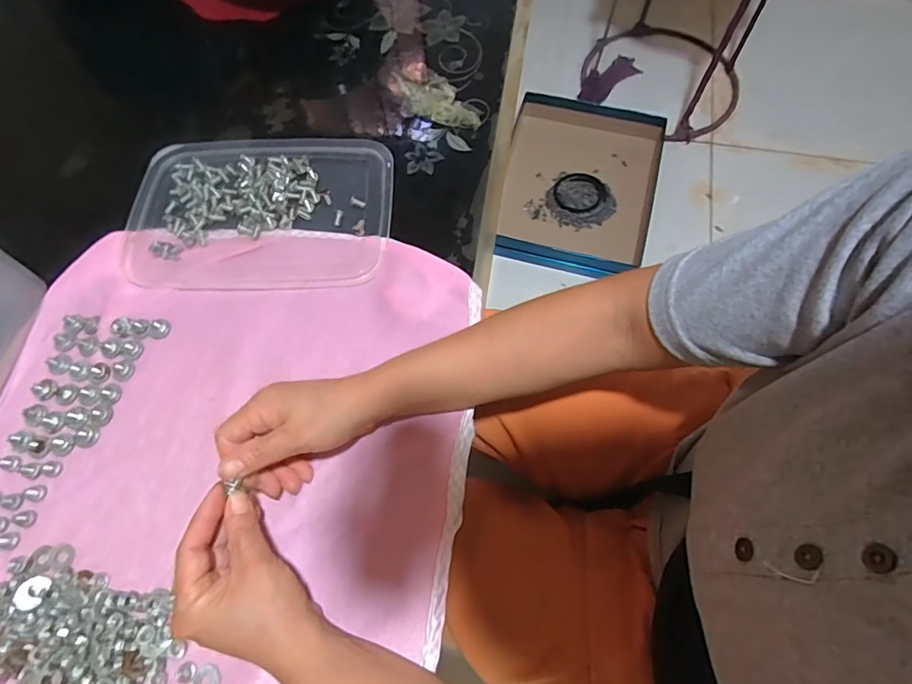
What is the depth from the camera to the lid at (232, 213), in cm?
47.1
